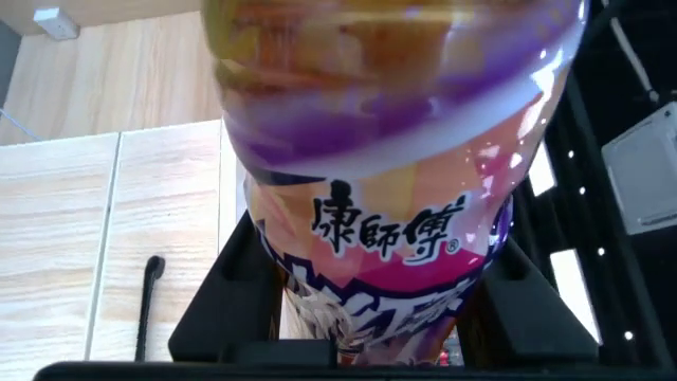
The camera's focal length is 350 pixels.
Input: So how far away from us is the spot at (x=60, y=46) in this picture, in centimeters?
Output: Looks like 116.9 cm.
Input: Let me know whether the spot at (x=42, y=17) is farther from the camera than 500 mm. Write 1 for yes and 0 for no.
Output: 1
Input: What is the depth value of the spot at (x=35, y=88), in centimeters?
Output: 111.7 cm or so.
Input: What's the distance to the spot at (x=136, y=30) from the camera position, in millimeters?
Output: Around 1161 mm.
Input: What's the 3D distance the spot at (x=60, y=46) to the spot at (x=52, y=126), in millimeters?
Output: It comes to 323 mm.
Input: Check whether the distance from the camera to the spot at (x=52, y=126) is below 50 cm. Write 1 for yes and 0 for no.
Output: 0
